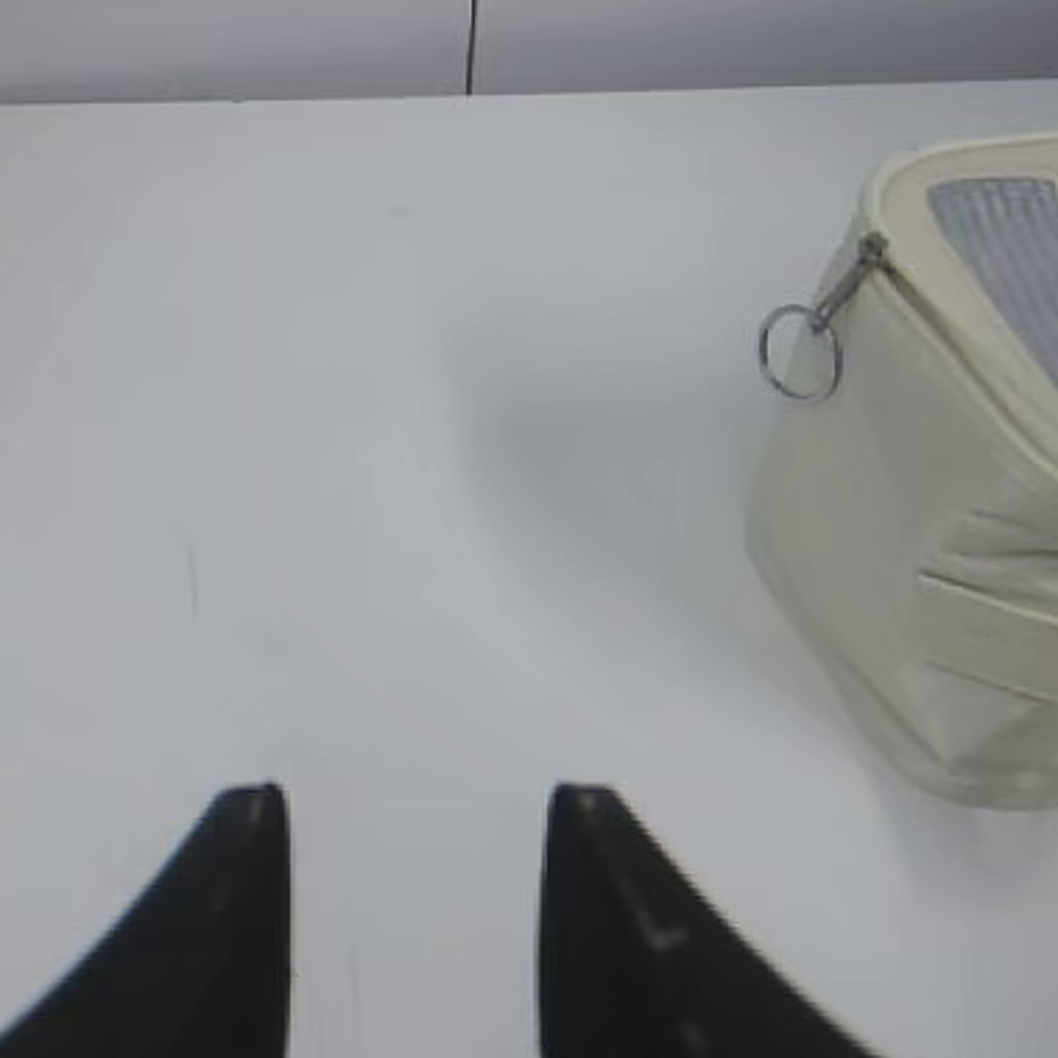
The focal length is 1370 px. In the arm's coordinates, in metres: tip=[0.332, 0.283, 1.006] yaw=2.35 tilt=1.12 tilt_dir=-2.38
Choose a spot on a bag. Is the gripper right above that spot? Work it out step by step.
Bag: pixel (1011, 517)
Going straight down, the gripper lands: below the picture
Gap right in the picture ≈ 0.159 m
Gap up in the picture ≈ 0.175 m
Picture right, in the arm's axes = (cos(yaw), sin(yaw)) = (cos(2.35), sin(2.35)) = (-0.703, 0.711)
Picture up, in the arm's axes = (-sin(yaw), cos(yaw)) = (-0.711, -0.703)
Move = gap right × picture right + gap up × picture up = 0.159 × (-0.703, 0.711) + 0.175 × (-0.711, -0.703) = (-0.236, -0.010) m
Target = tip + move = (0.332, 0.283) + (-0.236, -0.010) = (0.096, 0.273) m
Length of the move = √((-0.236)² + (-0.010)²) = 0.236 m
Lined up (within 0.02 m)? 0.236 ≥ 0.02, so no
